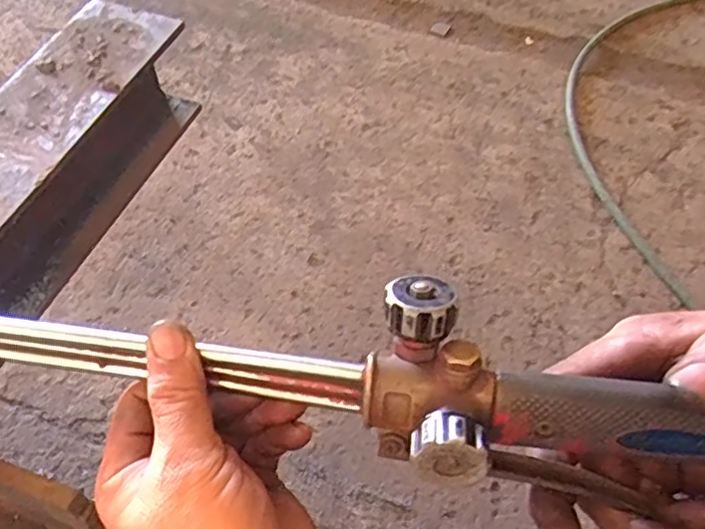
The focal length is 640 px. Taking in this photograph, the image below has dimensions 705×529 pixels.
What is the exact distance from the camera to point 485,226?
0.984 m

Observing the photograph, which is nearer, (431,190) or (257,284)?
(257,284)

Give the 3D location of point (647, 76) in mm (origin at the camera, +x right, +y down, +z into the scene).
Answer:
(487, -306, 1142)

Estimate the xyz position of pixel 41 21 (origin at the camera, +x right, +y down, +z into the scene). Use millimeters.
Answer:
(-597, -458, 1235)

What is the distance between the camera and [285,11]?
128.3cm

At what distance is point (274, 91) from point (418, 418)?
3.269ft

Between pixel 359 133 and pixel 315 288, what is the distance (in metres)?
0.321

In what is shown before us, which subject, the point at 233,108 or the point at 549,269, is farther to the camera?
the point at 233,108

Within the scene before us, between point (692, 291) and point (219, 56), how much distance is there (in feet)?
2.855

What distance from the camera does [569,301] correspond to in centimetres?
90.8

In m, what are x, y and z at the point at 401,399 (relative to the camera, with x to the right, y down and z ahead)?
(0.018, 0.053, 0.243)

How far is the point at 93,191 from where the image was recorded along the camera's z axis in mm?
592

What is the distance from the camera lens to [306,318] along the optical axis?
881 millimetres

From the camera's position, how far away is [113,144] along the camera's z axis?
0.616 m

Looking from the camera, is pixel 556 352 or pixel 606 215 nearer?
pixel 556 352

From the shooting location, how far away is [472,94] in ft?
3.759

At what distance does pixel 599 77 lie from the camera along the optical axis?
115.0 centimetres

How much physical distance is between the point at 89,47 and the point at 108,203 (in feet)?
0.445

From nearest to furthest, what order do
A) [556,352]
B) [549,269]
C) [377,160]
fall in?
[556,352] → [549,269] → [377,160]

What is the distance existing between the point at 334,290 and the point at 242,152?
0.310m

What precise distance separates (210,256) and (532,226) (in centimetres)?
48.0

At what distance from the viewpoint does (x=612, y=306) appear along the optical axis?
0.897 meters

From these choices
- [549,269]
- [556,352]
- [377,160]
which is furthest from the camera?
[377,160]
